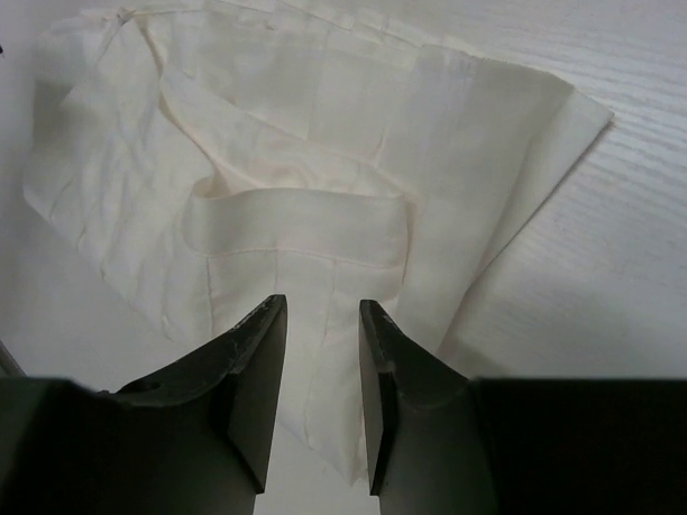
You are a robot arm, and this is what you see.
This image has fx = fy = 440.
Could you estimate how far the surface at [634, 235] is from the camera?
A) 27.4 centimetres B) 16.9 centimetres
B
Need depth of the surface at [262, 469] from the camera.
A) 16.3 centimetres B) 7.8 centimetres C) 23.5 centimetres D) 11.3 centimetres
D
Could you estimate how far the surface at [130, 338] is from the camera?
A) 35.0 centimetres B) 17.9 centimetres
A
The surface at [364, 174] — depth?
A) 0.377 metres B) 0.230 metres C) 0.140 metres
B
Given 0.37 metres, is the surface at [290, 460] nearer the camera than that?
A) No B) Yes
B
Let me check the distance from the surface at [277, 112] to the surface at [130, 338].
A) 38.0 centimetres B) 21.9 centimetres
B
